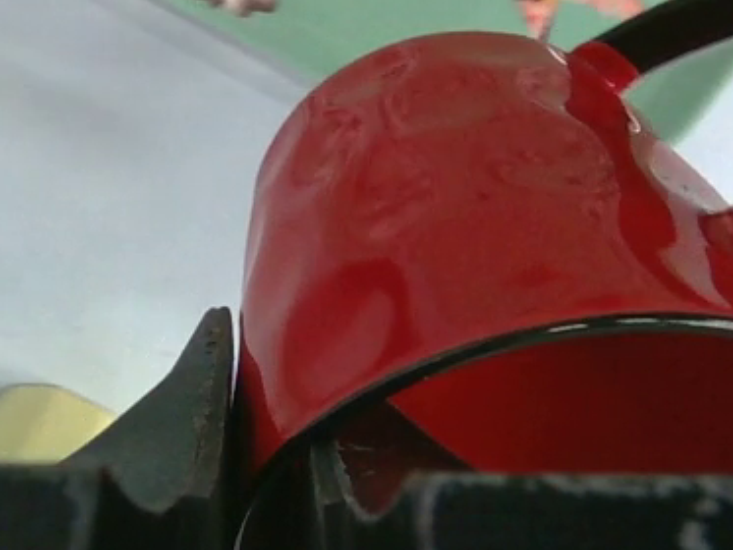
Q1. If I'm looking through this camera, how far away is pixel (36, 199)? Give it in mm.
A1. 289 millimeters

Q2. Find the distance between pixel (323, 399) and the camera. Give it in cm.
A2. 8.7 centimeters

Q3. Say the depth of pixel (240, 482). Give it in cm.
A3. 9.7 centimeters

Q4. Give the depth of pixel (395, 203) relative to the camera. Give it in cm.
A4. 10.1 centimeters

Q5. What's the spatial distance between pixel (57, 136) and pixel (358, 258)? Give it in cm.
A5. 21.8 centimeters

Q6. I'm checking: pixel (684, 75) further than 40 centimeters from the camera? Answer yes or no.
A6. no

